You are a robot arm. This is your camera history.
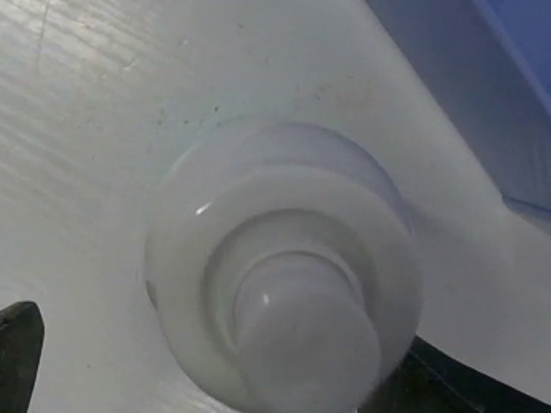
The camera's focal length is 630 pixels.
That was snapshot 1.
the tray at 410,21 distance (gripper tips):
10 cm
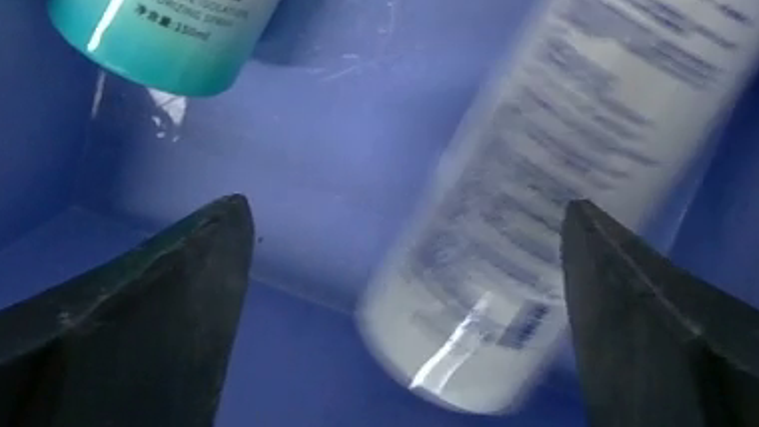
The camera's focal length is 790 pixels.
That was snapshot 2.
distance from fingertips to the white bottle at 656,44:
6 cm
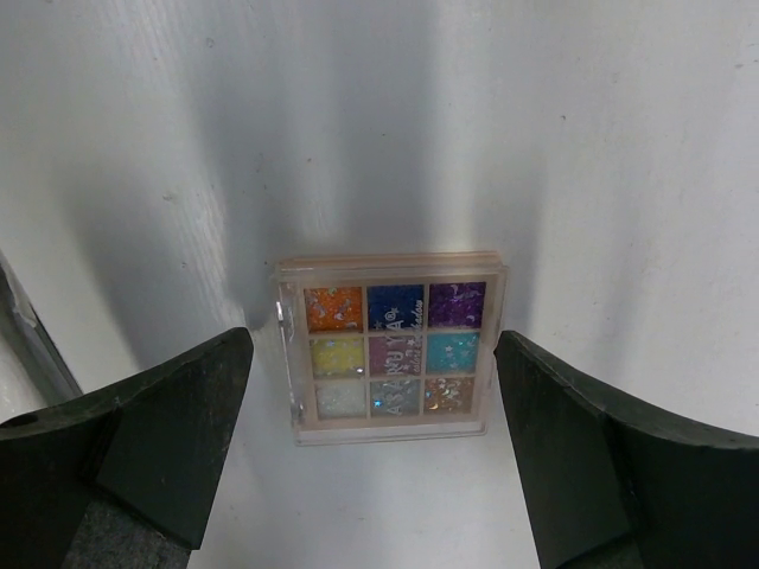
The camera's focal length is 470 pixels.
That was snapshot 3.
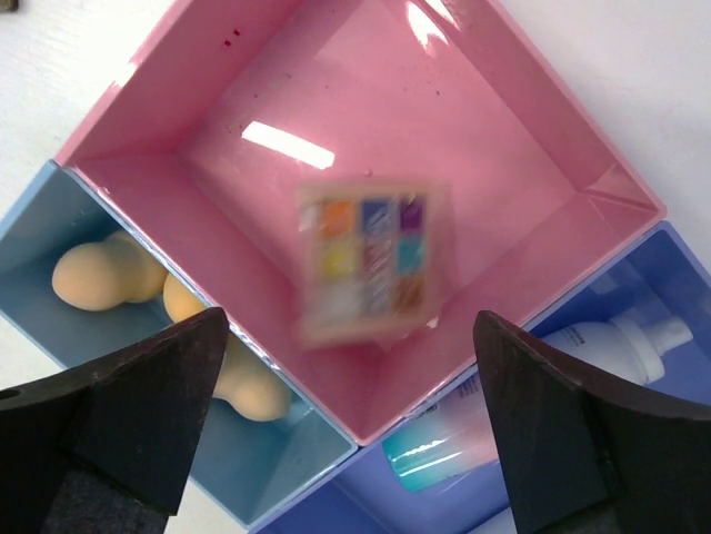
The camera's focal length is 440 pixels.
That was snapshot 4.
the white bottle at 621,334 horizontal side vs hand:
right
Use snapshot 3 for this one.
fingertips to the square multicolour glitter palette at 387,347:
1 cm
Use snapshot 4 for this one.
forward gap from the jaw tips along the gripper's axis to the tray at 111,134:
6 cm
